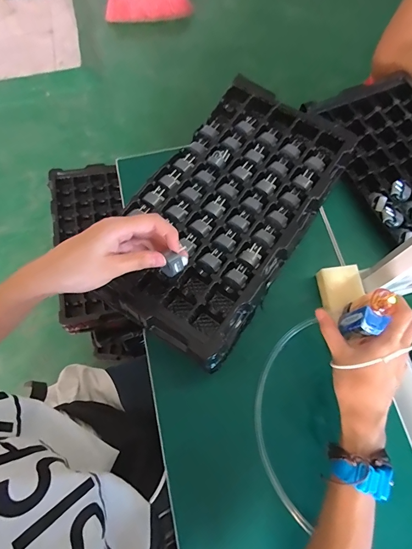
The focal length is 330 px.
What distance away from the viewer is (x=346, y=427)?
338mm

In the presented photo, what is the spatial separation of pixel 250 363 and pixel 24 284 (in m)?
0.283

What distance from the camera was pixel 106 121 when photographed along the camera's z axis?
64.66 inches

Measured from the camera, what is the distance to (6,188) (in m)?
1.448

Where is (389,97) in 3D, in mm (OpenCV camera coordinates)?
(304, -293, 550)

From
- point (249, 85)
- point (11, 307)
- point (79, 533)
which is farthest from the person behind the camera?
point (249, 85)

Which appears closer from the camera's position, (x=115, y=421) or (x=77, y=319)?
(x=115, y=421)

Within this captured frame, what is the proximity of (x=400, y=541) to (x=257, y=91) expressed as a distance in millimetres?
592

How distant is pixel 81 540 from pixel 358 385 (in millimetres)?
280

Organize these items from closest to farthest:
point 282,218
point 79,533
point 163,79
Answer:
point 79,533, point 282,218, point 163,79

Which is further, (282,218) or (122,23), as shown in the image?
(122,23)

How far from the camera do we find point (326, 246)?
48.6cm

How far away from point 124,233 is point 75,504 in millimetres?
219

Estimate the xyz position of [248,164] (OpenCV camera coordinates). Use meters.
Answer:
(0.058, -0.149, 0.451)

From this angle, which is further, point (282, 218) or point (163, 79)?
point (163, 79)

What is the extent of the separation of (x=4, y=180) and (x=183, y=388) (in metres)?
1.443

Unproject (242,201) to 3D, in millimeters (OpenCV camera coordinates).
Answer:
(47, -95, 429)

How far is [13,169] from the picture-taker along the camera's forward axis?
1493 millimetres

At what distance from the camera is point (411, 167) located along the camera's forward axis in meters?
0.509

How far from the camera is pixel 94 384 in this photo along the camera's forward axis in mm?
529

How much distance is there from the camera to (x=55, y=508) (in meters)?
0.234

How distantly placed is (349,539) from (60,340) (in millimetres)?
1147

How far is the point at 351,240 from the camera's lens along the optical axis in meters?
0.579
